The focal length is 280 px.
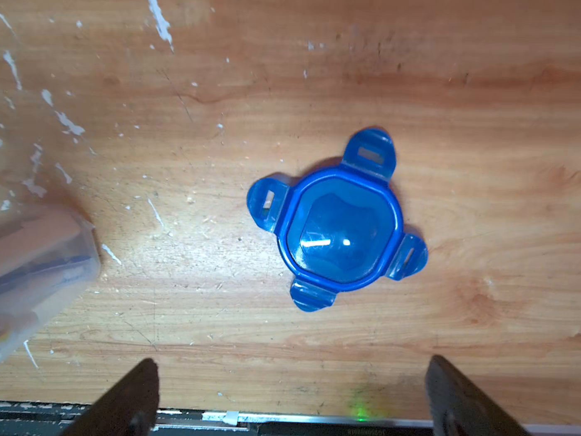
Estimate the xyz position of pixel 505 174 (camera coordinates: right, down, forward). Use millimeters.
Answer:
(140, -26, 179)

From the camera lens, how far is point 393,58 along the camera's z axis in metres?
0.162

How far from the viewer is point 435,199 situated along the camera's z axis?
187mm

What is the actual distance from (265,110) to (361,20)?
73 mm

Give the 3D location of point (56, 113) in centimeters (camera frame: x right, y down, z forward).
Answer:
(-15.5, -6.4, 18.6)

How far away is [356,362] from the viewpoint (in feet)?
0.767

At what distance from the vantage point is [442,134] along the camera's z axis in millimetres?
174

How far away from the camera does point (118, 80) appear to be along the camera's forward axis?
0.579 feet

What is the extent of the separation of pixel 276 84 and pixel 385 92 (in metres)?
0.067

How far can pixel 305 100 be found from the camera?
0.173 meters

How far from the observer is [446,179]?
18.2cm

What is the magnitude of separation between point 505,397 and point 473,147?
202 mm

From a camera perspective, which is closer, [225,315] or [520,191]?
[520,191]

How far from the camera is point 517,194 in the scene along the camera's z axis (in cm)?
18.2

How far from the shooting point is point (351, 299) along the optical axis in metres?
0.216

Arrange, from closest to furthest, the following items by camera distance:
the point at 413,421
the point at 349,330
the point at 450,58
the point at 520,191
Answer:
the point at 450,58 → the point at 520,191 → the point at 349,330 → the point at 413,421

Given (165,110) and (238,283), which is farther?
(238,283)

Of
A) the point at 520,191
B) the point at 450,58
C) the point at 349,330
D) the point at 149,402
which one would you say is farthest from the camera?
the point at 349,330

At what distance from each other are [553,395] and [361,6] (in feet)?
1.031

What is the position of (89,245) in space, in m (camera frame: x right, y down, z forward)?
(-0.147, 0.018, 0.207)

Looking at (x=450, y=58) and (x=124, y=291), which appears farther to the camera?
(x=124, y=291)

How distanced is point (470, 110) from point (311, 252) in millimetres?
130

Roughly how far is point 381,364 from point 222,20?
0.849 ft
